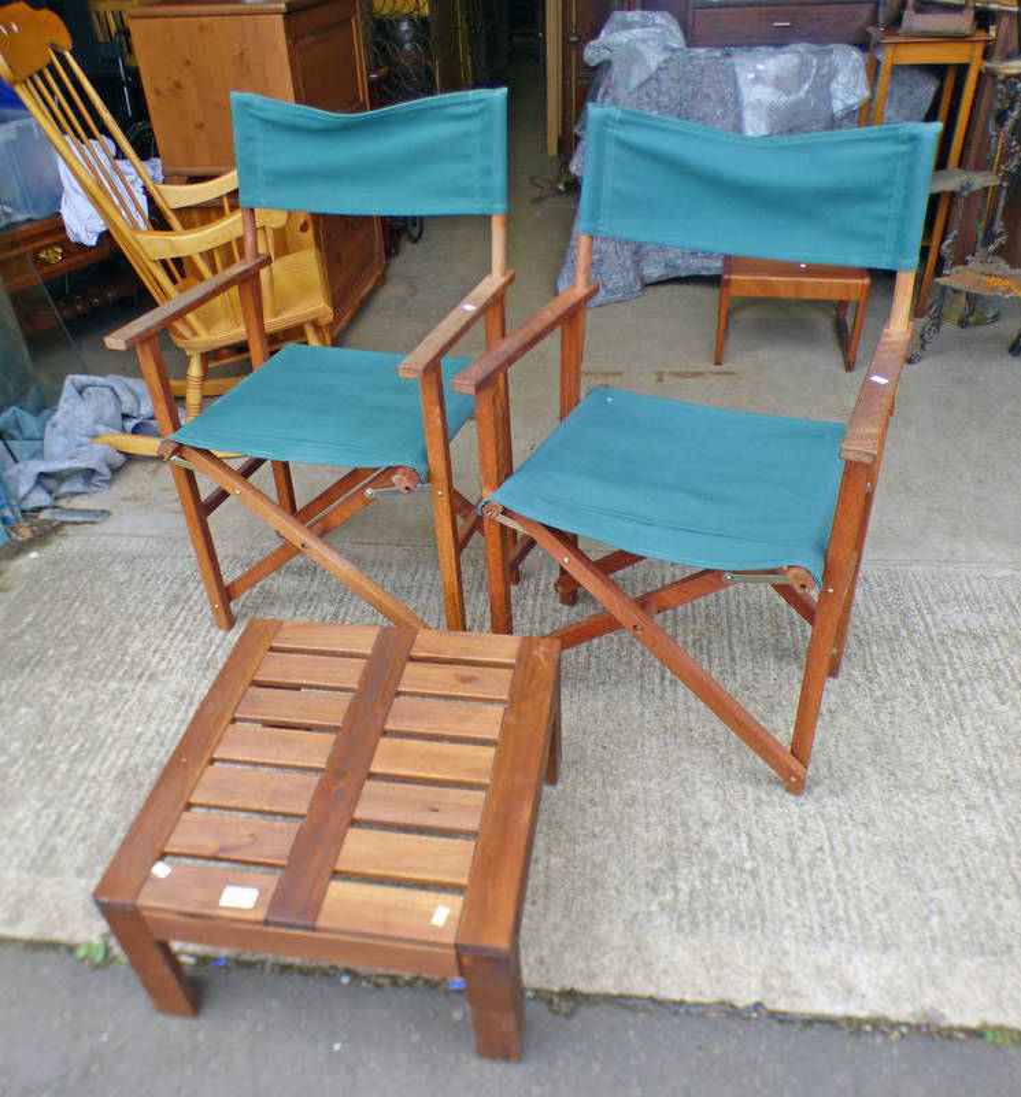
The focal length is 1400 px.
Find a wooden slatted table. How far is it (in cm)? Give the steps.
Location: (352, 813)
Edges: (97, 904), (558, 735)
Size in the image = √((558 - 97)² + (904 - 735)²) = 491 px
Real size ≈ 58.9 cm
Depth = focal length · real size / size in the image = 1400 · 58.9 / 491 = 167.9 cm
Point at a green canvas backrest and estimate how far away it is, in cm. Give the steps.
Location: (759, 189)
Edges: (584, 176), (927, 200)
Size in the image = √((927 - 584)² + (200 - 176)²) = 344 px
Real size ≈ 49.6 cm
Depth = focal length · real size / size in the image = 1400 · 49.6 / 344 = 201.9 cm
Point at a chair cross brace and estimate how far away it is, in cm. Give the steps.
Location: (662, 642)
Edges: (489, 505), (805, 774)
Size in the image = √((805 - 489)² + (774 - 505)²) = 415 px
Real size ≈ 56.8 cm
Depth = focal length · real size / size in the image = 1400 · 56.8 / 415 = 191.6 cm
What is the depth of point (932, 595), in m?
2.325
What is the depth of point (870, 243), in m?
1.977
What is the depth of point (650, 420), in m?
2.113
